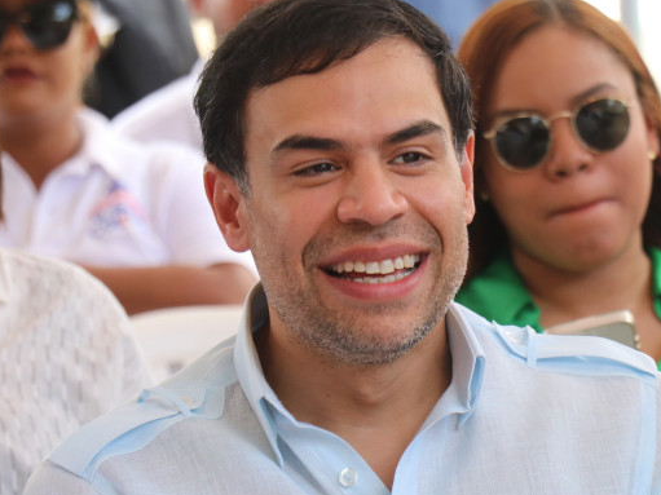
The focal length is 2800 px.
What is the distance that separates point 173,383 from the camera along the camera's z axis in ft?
13.4

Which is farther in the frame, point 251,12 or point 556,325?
point 556,325

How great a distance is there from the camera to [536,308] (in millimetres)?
5408

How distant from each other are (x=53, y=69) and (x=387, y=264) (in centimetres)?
344

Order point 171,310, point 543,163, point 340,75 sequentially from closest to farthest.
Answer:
point 340,75, point 543,163, point 171,310

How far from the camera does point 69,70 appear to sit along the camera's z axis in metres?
7.24

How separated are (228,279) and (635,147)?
1823 mm

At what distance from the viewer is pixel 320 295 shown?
3.87 metres

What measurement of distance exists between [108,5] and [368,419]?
20.2 ft

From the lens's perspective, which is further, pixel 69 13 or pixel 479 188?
pixel 69 13

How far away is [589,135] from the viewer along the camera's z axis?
5192 millimetres

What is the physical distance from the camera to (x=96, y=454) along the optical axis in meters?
3.71

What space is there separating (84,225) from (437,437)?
3.37 m

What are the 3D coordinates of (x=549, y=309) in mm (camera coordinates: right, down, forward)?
(426, 121, 5458)

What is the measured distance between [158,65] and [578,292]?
4.88 m

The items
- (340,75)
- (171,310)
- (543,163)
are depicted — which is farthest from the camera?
(171,310)

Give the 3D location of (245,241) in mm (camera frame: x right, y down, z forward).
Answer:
(-127, -10, 4184)

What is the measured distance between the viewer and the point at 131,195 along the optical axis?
7.23m

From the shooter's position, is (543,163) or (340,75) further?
(543,163)

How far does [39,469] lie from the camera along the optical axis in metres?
3.77

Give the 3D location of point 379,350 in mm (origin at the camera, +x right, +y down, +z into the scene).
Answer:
(68, 142, 3852)

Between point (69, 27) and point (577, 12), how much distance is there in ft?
6.79

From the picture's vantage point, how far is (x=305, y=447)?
3827mm
